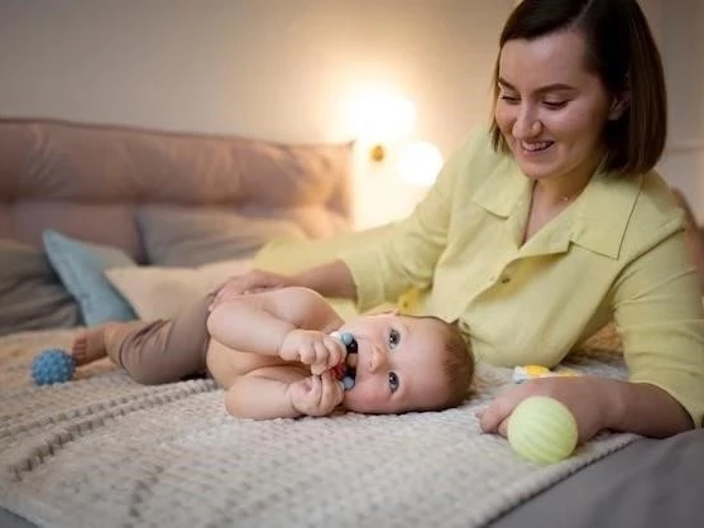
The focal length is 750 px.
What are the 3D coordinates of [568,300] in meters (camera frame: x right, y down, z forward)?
(0.35, 0.06, 1.20)

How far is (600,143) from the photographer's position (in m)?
1.21

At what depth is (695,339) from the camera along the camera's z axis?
3.46 feet

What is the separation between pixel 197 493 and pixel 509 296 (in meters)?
0.69

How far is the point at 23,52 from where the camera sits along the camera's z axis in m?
2.27

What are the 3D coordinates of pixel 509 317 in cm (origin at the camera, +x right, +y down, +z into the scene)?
(26, 9, 124)

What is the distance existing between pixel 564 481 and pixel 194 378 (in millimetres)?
762

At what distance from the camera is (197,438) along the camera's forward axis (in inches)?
35.7

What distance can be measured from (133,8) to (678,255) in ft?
6.56

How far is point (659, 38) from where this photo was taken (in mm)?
3422

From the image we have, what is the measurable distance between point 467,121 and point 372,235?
1.55 metres

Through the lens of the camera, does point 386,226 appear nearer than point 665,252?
No

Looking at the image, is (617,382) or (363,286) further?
(363,286)

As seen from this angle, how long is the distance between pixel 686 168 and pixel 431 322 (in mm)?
2678

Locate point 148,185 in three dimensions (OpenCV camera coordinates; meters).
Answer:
(-0.62, -0.24, 2.30)

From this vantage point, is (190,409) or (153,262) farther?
(153,262)

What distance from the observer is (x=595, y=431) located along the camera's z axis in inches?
35.8

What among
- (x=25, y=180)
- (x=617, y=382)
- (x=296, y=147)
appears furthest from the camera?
(x=296, y=147)

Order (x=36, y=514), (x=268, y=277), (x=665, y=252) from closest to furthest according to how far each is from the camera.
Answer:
(x=36, y=514)
(x=665, y=252)
(x=268, y=277)

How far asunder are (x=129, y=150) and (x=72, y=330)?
2.07 ft

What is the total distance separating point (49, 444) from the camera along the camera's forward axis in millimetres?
910

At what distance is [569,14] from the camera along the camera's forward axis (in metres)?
1.08

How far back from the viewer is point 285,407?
994mm
